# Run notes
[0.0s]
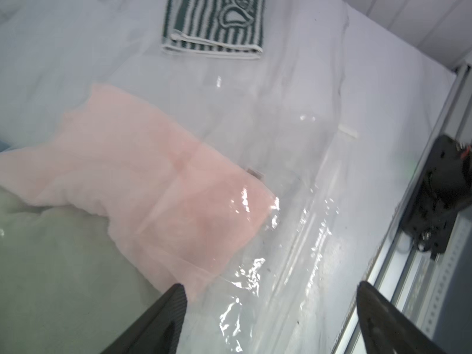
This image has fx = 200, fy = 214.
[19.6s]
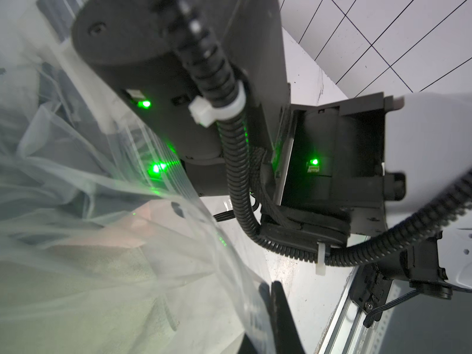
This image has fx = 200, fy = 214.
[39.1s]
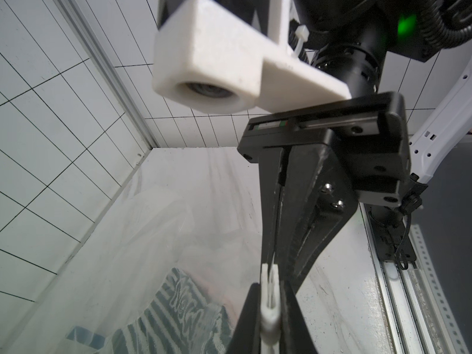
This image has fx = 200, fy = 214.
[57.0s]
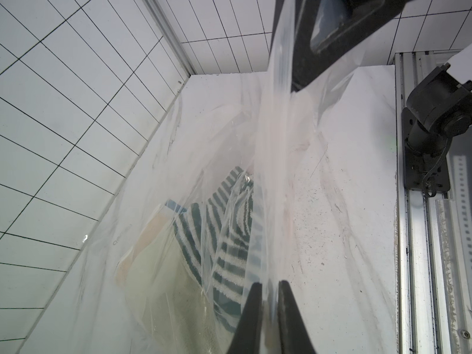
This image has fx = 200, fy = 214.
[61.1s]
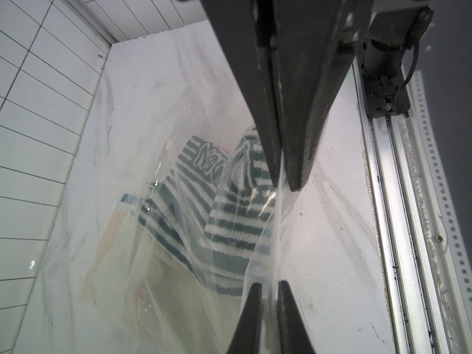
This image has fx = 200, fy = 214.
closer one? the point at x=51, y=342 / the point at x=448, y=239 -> The point at x=448, y=239 is the nearer one.
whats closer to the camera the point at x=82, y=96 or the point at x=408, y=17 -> The point at x=408, y=17 is closest.
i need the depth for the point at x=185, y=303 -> I'd estimate 34.9 cm.
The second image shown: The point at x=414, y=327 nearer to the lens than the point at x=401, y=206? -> No.
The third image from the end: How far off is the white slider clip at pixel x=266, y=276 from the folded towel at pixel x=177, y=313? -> Estimated: 38.0 cm.
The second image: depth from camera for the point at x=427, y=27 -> I'd estimate 33.5 cm.
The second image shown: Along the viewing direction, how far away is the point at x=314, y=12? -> That's 46.8 cm.
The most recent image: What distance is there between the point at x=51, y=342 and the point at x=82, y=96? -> roughly 55.6 cm
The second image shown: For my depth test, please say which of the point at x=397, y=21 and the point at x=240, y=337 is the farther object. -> The point at x=397, y=21 is further.
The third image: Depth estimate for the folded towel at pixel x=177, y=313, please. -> Approximately 39.3 cm.
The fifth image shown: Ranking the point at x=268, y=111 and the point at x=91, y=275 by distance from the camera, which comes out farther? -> The point at x=91, y=275.
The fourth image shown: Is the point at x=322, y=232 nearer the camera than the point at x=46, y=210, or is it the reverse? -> the point at x=322, y=232
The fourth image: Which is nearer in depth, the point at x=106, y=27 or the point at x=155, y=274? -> Looks like the point at x=155, y=274.
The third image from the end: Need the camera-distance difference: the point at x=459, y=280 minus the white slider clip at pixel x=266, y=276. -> By about 21.9 cm.
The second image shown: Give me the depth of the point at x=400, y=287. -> About 34.8 cm.
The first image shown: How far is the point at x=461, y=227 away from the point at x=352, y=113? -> That's roughly 25.4 cm.
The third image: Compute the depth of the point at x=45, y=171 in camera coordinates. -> Its depth is about 52.4 cm.
